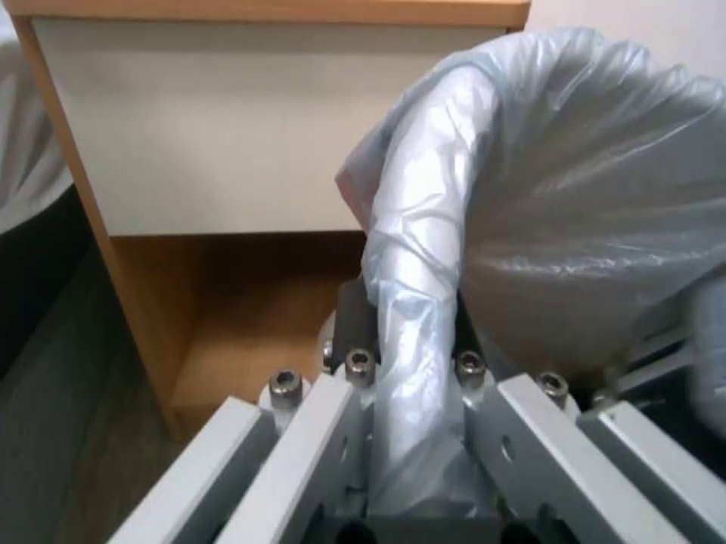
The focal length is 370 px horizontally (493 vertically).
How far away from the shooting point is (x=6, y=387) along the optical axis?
39.3 centimetres

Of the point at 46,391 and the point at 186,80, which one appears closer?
the point at 186,80

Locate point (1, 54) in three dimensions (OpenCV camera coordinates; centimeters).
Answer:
(-31.1, -13.9, 31.4)

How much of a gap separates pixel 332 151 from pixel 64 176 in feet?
0.842

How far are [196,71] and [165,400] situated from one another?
359mm

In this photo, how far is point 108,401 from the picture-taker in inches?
22.10

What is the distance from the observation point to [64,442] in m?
0.482

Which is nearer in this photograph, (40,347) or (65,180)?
(65,180)

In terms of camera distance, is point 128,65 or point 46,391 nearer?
point 128,65

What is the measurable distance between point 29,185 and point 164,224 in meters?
0.124

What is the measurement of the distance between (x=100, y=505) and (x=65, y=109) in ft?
1.283

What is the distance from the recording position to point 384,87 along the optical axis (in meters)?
0.292

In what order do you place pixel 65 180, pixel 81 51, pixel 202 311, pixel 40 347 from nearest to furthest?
pixel 81 51 → pixel 65 180 → pixel 40 347 → pixel 202 311

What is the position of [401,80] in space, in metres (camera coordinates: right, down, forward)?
(0.030, -0.112, 0.289)

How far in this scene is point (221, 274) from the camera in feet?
2.205

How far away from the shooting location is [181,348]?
544mm

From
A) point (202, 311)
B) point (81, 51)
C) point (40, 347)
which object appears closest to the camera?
point (81, 51)

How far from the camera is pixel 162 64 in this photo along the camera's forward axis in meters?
0.269

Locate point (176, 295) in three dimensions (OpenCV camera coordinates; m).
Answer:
(-0.268, 0.027, 0.525)

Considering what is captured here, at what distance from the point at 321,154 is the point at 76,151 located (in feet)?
0.669

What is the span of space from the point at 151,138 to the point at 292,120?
11.5 centimetres

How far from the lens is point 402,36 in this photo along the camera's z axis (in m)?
0.268

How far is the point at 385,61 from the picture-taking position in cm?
27.8
